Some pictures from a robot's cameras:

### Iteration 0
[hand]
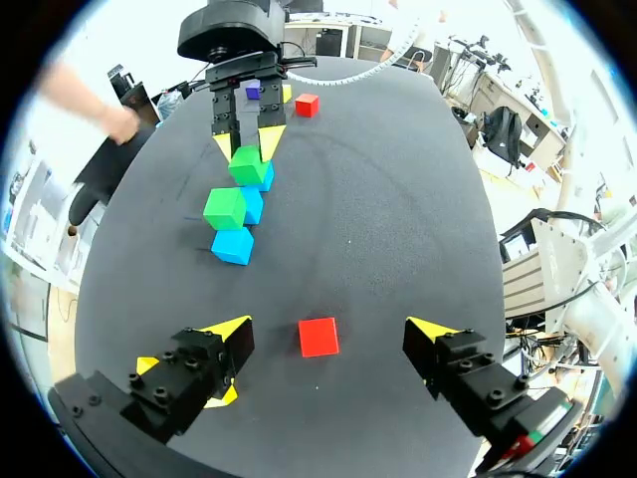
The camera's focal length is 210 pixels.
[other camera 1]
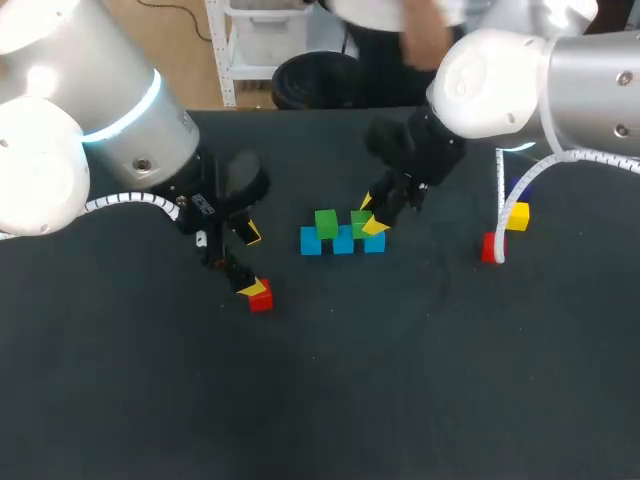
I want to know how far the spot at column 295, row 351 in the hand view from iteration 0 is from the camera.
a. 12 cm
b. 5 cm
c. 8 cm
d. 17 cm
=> d
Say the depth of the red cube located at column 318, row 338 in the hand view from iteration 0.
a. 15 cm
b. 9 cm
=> a

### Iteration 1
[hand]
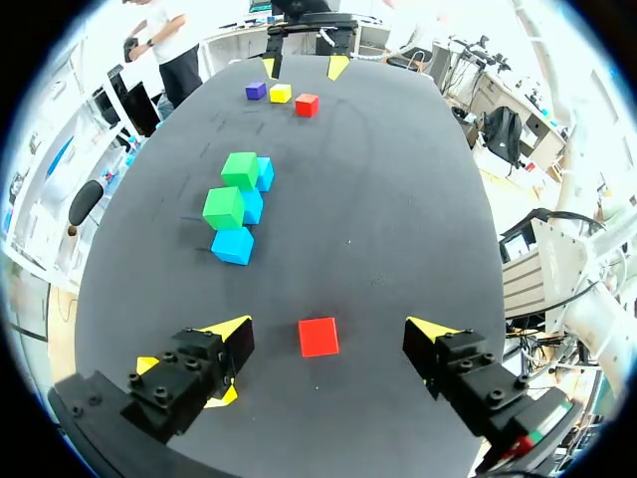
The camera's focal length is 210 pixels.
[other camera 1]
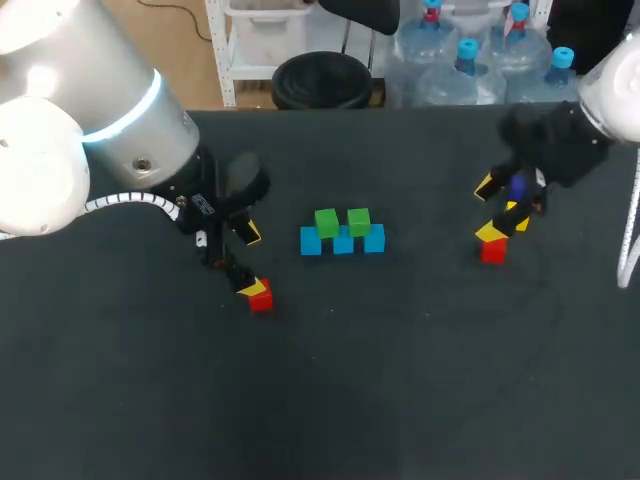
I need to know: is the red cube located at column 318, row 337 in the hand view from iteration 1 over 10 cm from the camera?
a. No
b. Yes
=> b
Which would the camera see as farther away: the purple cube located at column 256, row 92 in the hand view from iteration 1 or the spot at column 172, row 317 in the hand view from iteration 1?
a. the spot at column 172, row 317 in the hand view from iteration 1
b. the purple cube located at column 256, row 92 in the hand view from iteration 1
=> b

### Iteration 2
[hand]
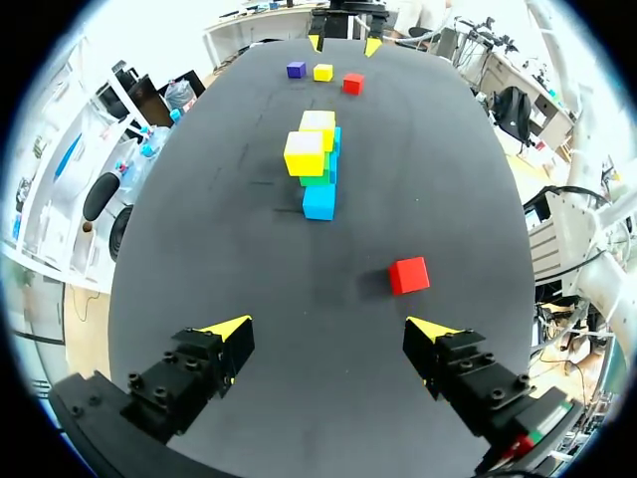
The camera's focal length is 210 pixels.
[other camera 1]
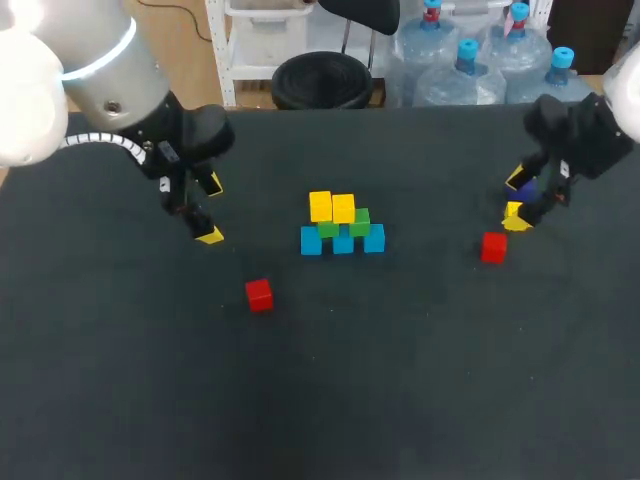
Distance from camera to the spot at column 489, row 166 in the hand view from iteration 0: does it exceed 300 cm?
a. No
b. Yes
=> a
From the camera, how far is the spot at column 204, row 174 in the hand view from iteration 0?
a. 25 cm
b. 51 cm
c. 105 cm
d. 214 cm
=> a
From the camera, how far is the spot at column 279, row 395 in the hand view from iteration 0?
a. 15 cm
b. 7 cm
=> a
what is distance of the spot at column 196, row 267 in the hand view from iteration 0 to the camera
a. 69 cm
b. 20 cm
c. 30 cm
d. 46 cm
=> b
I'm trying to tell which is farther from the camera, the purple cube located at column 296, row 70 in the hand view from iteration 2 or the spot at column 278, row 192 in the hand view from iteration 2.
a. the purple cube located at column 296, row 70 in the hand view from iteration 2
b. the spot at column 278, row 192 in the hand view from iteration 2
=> a
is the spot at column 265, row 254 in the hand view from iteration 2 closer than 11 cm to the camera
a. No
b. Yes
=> a
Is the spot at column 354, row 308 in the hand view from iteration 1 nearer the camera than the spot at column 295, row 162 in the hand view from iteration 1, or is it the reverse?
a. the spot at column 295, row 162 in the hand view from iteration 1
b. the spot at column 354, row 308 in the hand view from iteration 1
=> b
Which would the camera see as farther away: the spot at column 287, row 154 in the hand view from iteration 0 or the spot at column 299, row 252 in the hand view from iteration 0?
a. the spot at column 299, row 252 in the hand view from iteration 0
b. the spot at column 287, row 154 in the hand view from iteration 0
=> b
